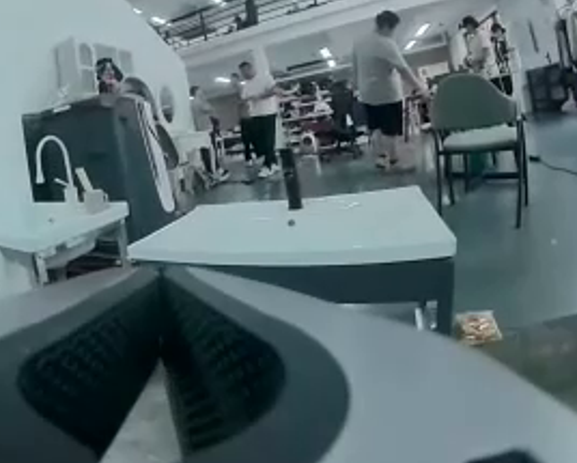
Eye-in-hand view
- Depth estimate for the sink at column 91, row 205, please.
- The sink at column 91, row 205 sits about 114.3 cm away.
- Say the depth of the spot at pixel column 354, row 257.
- It's roughly 64.6 cm from the lens.
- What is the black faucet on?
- The white sink top
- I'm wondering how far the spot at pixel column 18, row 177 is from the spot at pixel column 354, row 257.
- The distance is about 164.0 cm.
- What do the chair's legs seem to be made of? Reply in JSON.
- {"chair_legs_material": "metal"}
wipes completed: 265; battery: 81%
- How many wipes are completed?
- 265 wipes have been completed.
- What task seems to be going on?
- A gripper seems to be working near a white sink top with a black faucet, though the exact task isn't clear.
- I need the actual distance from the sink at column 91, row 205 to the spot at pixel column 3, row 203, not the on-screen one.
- Around 62.4 cm.
